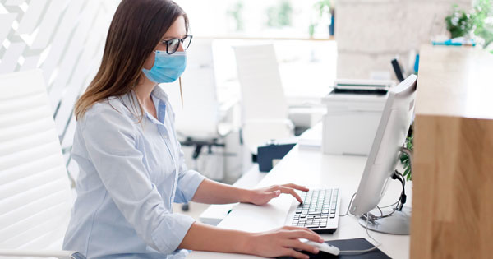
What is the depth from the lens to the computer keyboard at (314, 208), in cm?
152.3
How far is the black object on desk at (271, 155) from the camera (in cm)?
240.6
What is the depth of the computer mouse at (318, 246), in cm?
122.2
